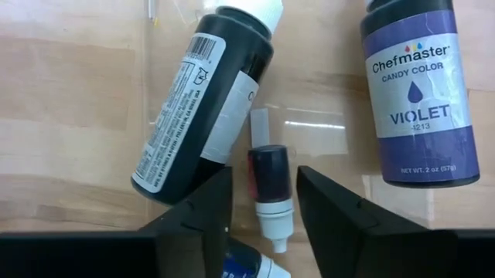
Prompt: If I tell someone standing where the camera is to look left of the black bottle at (206,108) to find the violet bottle at (421,92), is that correct advice?
Response: no

Prompt: Would it be wrong to deny that the violet bottle at (421,92) is to the left of the black bottle at (206,108), from the camera's perspective?
Response: no

Prompt: With a gradient filter shading the lower part of the frame, which of the violet bottle at (421,92) or the small dark bottle at (269,185) receives heavier shading?
Response: the small dark bottle

